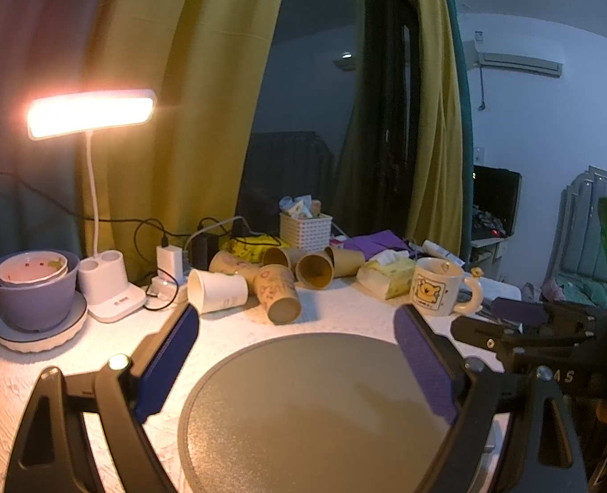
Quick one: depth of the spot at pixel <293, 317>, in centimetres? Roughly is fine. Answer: 41
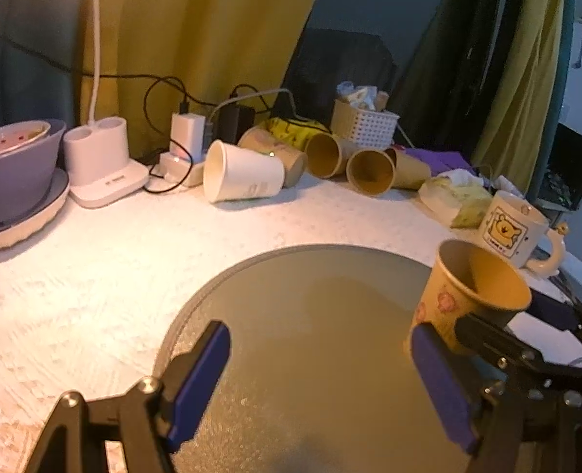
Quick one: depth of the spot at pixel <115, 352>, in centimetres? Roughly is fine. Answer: 16
